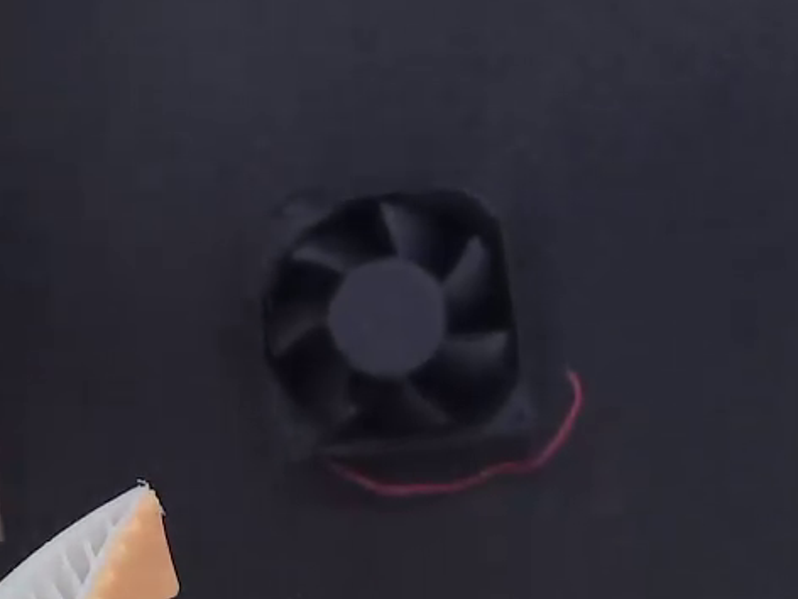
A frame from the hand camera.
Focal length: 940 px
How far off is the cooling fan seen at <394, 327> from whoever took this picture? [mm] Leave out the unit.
329
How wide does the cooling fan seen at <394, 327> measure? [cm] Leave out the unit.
9.1
